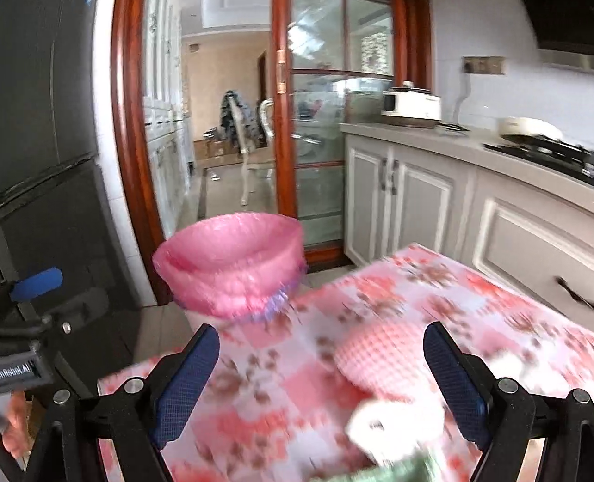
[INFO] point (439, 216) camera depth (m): 0.774
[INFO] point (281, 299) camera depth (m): 0.396
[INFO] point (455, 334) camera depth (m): 0.326
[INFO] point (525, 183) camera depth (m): 0.457
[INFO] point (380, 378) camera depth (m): 0.207
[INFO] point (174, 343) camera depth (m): 1.144
